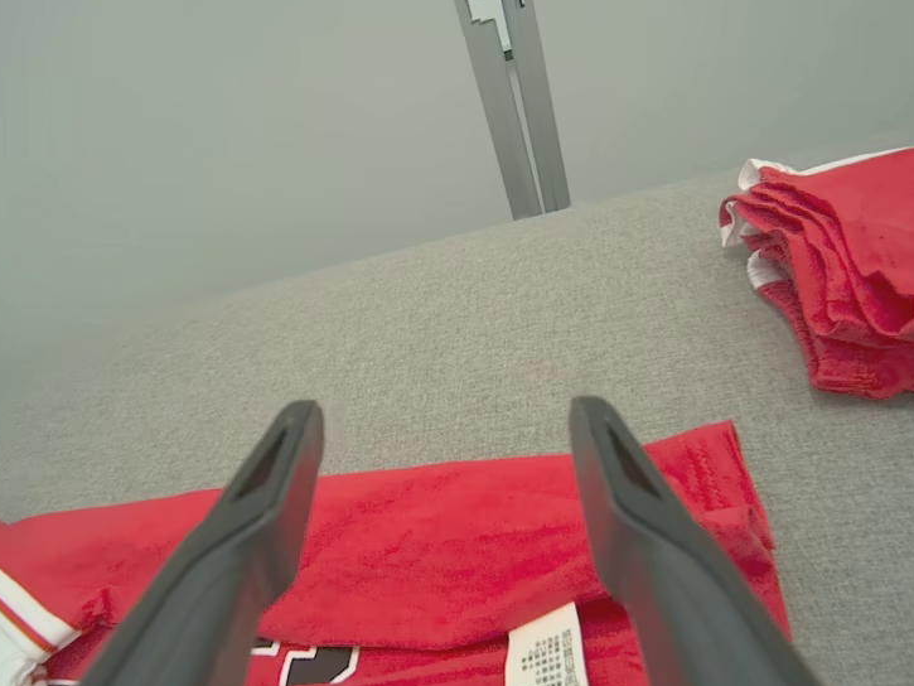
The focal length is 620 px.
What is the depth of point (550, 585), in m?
0.199
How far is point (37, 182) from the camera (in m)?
0.838
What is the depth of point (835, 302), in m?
0.226
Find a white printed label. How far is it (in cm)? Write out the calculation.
Pixel: (545, 674)
Edges: (506, 665), (582, 653)
Size in pixels = √((582 − 506)² + (665 − 653)²) = 77 px
Real size ≈ 2.4 cm
Distance from the camera = focal length × real size ÷ size in pixels = 620 × 2.4 ÷ 77 = 19.3 cm
